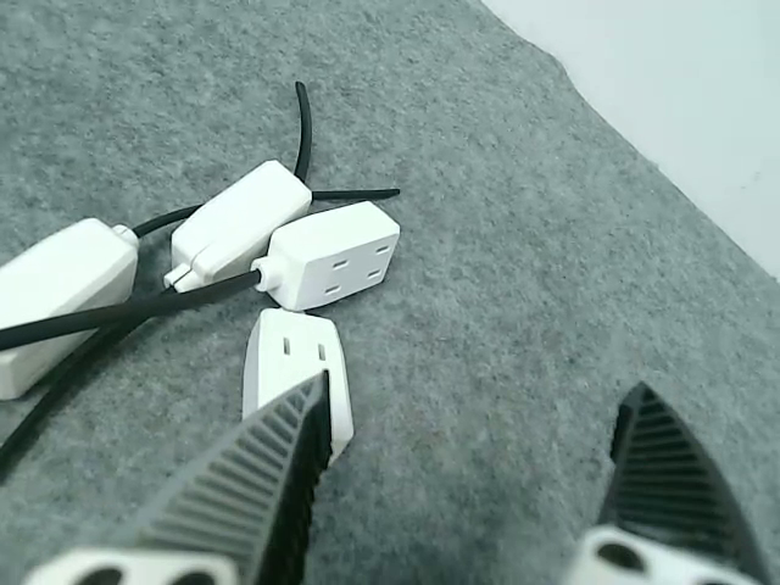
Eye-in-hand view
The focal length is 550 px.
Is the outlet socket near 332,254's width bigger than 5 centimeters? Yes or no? no
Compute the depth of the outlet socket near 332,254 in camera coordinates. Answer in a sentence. Seen from the camera, the outlet socket near 332,254 lies at a depth of 7.2 inches.
